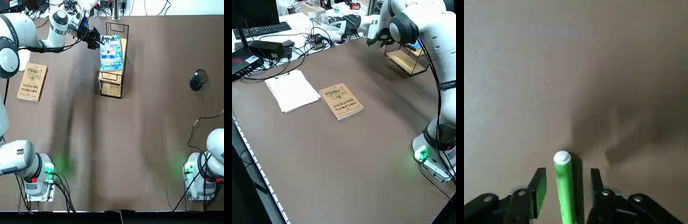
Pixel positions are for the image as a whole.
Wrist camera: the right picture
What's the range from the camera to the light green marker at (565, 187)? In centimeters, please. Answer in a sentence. I'd say 16.7 centimeters.
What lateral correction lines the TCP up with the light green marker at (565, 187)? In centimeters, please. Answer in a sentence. That's 0.4 centimeters left.
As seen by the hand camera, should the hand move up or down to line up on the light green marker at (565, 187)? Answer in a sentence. Move down in the image.
